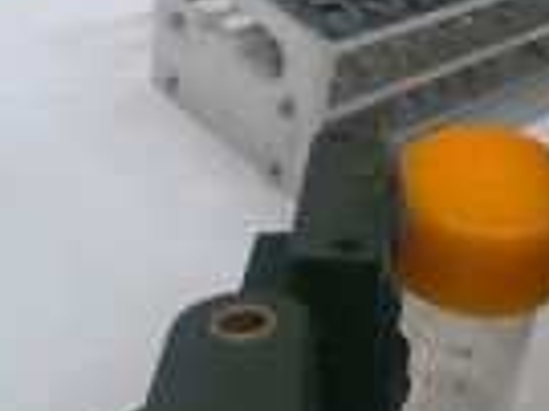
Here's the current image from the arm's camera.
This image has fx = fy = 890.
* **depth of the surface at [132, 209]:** 13.3 inches
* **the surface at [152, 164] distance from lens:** 14.2 inches
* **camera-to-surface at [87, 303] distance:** 11.9 inches
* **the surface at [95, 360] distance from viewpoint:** 11.2 inches
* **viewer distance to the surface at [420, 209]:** 3.9 inches
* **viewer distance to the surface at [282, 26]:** 12.6 inches
